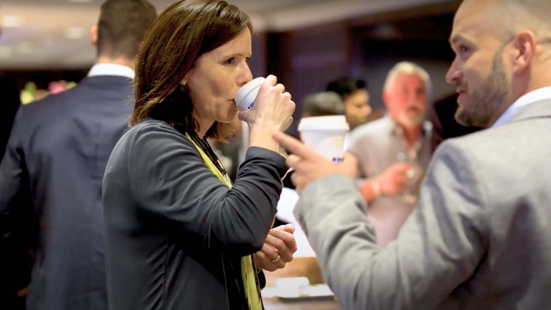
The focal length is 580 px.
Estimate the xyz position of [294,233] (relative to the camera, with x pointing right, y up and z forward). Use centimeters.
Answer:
(8, -32, 235)

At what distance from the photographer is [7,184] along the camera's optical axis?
1887 mm

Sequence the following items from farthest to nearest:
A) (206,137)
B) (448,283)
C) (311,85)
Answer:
(311,85)
(206,137)
(448,283)

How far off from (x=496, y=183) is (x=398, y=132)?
10.4 feet

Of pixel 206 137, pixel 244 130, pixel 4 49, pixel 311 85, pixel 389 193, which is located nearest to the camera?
pixel 206 137

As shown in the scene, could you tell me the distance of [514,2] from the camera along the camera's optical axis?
1.08 meters

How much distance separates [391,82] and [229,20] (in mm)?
3153

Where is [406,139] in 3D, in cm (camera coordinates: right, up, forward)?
(90, 11, 399)

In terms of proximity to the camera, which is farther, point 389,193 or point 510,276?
point 389,193

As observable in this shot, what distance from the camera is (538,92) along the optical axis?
1.04 m

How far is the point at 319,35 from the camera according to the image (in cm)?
784

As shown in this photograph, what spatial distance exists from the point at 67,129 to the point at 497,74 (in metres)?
1.35

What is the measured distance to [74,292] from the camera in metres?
1.83

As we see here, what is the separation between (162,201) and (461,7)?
692mm

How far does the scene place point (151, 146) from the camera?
107 cm

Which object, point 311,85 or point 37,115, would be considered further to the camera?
point 311,85

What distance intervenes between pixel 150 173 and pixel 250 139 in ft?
0.68

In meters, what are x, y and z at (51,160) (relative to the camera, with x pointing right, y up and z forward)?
(-0.71, -0.02, 1.85)

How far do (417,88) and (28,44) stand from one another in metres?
8.97

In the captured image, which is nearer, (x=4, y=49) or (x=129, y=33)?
(x=129, y=33)

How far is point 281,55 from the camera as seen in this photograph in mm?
8461

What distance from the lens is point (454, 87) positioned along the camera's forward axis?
20.6 ft

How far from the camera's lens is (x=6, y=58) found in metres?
12.9
